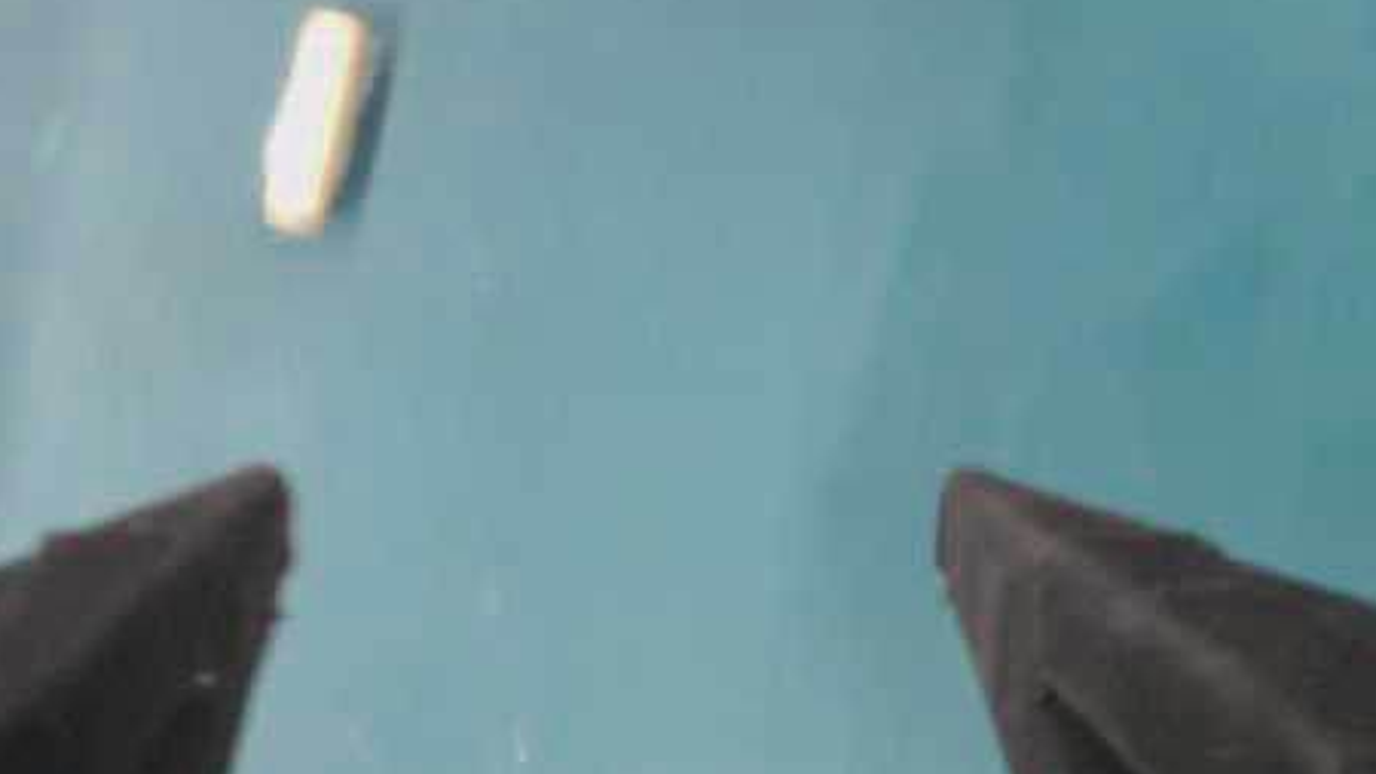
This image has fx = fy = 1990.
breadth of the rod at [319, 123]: 11 mm
